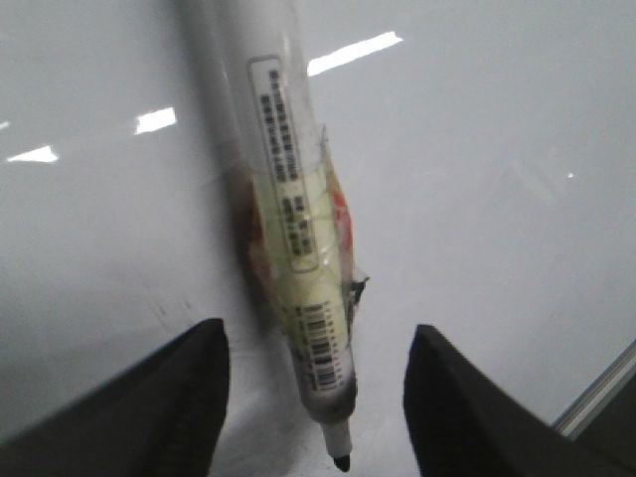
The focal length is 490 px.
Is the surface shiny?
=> Yes, it shows bright reflections of light.
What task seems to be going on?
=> The gripper seems to be positioned to pick up or handle a pen-like object.
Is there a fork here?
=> No, none in view.
what depth is the marker at 288,199 at
Report lengths in millimeters. Reply in plain English.
=> About 121 millimeters from the camera.
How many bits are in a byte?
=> Eight bits
Distance from camera to point 331,340: does it exceed 200 millimeters? (yes/no)
=> no
